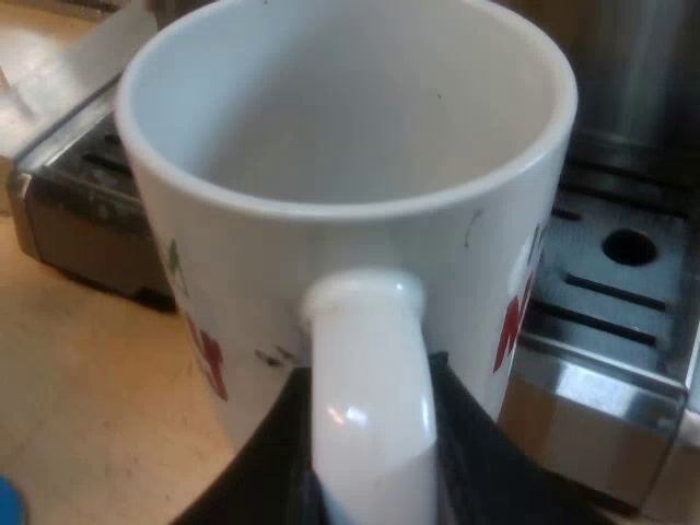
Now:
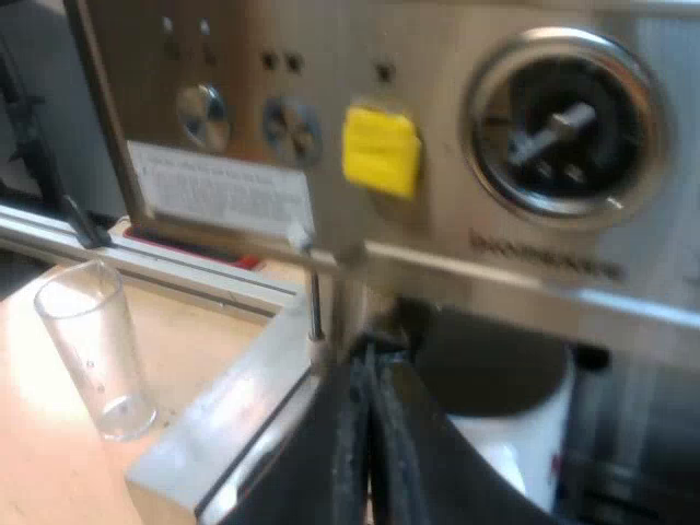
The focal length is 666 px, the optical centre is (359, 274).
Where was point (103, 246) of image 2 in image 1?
out of view
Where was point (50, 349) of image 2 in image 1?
out of view
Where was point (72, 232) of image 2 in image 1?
out of view
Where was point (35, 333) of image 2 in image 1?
out of view
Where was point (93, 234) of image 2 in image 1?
out of view
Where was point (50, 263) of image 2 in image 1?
out of view
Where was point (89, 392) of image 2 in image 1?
out of view
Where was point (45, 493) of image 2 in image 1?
out of view
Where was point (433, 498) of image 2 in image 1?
on the gripper
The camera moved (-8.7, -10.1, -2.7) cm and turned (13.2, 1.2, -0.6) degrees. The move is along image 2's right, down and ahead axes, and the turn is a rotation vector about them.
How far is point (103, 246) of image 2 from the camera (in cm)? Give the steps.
Same point in image 1: out of view, so can't triangulate
Estimated depth ≈ 64.4 cm
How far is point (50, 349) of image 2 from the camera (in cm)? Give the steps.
Same point in image 1: out of view, so can't triangulate
Estimated depth ≈ 54.5 cm
